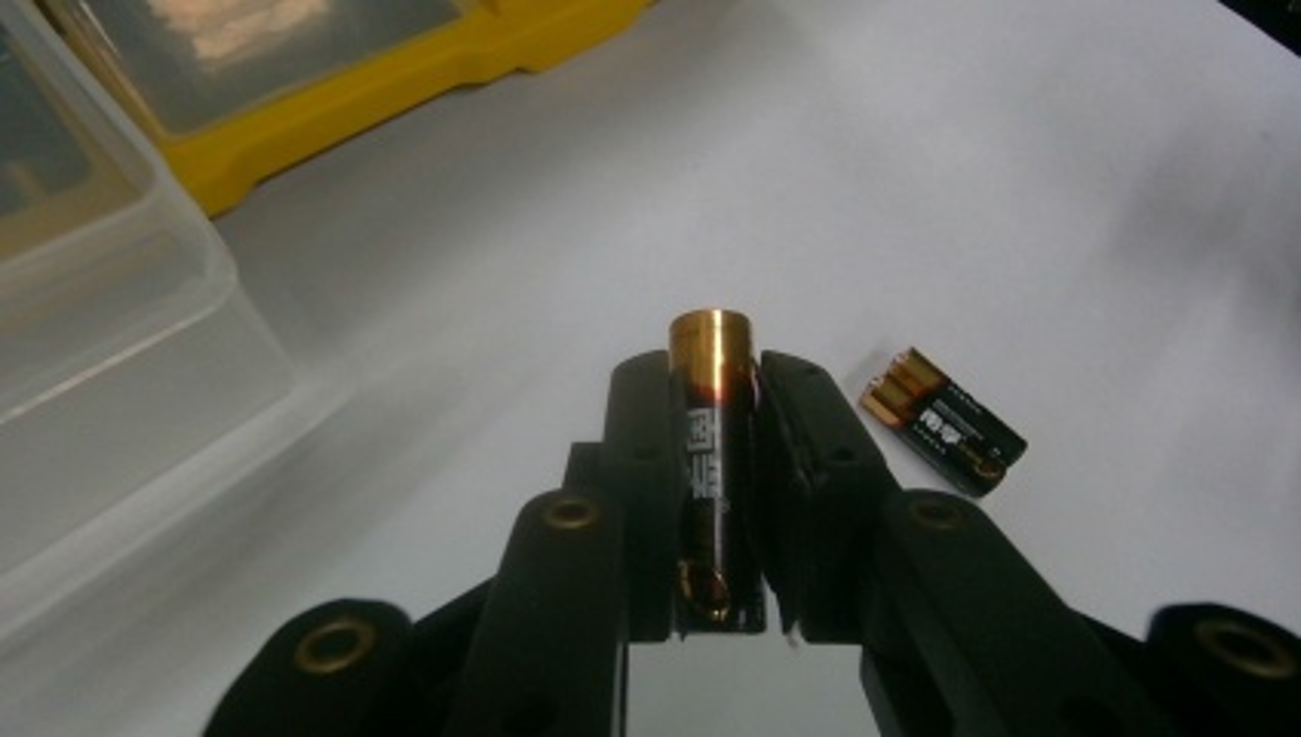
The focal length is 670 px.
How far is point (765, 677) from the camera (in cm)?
18.3
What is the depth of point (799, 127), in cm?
27.3
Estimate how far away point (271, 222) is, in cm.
20.8
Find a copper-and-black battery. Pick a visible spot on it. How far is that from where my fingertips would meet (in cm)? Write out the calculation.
Where the fingertips would meet: at (711, 407), depth ≈ 11.2 cm
Copper-and-black battery: at (710, 357), depth ≈ 9.9 cm
Ahead = object depth − fingertip depth = 9.9 − 11.2 = -1.3 cm
Right of the fingertips ≈ -0.1 cm
Down from the fingertips ≈ -0.8 cm
Straight-line distance = √(ahead² + right² + down²) = √((-1.3)² + (-0.1)² + (-0.8)²) = 1.5 cm
